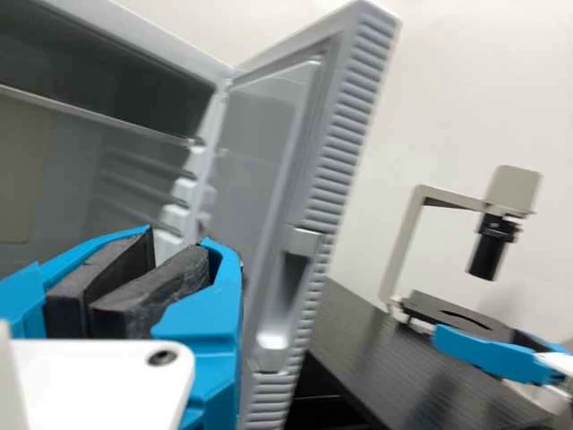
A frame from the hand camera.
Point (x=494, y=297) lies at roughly 988 millimeters from the camera.
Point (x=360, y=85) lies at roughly 270 millimeters from the camera.
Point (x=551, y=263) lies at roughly 906 millimeters from the camera.
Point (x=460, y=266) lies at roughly 1061 millimeters from the camera.
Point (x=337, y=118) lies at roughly 268 millimeters from the camera.
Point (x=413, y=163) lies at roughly 1183 millimeters from the camera.
